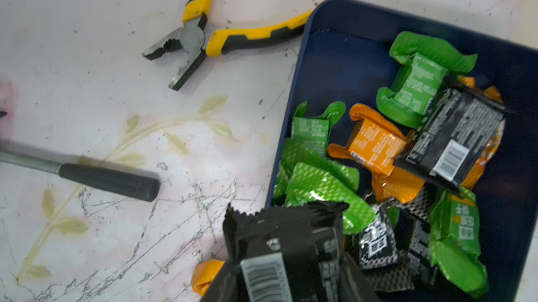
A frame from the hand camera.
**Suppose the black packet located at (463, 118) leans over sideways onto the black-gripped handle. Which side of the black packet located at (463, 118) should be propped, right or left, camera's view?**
Left.

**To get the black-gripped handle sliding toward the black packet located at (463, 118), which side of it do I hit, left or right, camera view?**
Left.

